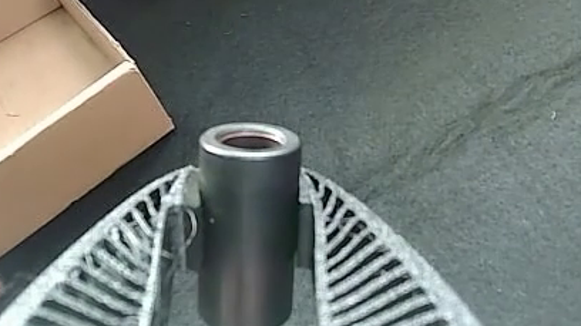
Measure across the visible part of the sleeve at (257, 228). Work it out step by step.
True size ≈ 1.9 cm
Edges: (199, 227), (297, 229)
Size in the image = √((297 - 199)² + (229 - 227)²) = 98 px
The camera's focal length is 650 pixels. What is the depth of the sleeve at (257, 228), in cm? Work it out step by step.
Distance = focal length · true size / size in the image = 650 · 1.9 / 98 = 12.6 cm
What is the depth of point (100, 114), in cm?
26.0
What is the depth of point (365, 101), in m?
0.271
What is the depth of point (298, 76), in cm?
29.3
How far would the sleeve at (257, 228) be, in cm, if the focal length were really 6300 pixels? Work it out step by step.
Distance = focal length · true size / size in the image = 6300 · 1.9 / 98 = 122.1 cm
